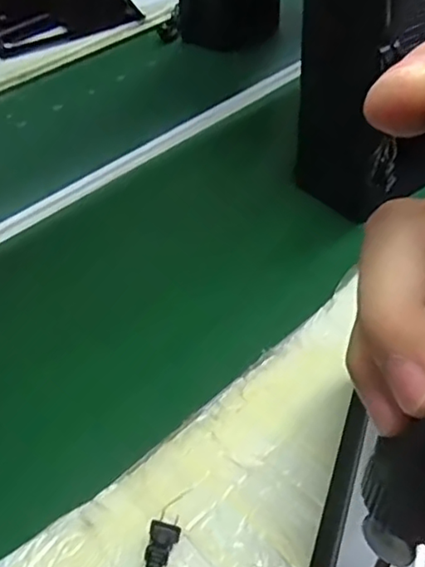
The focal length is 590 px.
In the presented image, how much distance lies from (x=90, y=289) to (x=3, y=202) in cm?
35.4

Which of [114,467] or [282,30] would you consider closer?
[114,467]

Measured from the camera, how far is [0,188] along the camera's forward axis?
1079mm

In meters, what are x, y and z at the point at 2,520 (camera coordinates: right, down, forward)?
(-0.284, 0.319, 0.765)

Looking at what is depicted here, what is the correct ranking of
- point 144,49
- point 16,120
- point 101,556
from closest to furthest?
point 101,556
point 16,120
point 144,49

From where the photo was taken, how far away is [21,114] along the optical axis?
44.28 inches

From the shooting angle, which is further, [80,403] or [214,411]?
[80,403]

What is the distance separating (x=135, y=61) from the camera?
127.1 cm

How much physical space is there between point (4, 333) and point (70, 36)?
2.803ft

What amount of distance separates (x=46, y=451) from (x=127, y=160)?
46.3 centimetres

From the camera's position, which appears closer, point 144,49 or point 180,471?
point 180,471

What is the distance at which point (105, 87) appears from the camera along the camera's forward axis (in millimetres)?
1197

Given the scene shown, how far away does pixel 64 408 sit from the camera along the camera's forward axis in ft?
2.70

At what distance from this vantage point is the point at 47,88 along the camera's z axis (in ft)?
3.77

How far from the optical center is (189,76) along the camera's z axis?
1.28 meters

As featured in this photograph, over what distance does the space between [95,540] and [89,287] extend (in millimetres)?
422

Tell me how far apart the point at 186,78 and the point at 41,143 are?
34.5 centimetres

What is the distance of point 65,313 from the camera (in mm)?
834

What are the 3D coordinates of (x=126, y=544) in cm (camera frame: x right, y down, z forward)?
(-7.2, 21.8, 47.7)

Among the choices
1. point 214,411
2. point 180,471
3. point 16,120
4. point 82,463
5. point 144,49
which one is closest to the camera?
point 180,471

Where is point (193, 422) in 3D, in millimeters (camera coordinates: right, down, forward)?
(-18, 136, 571)

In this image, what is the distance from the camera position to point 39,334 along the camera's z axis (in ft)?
2.71

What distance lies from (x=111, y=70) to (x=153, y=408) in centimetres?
74.7
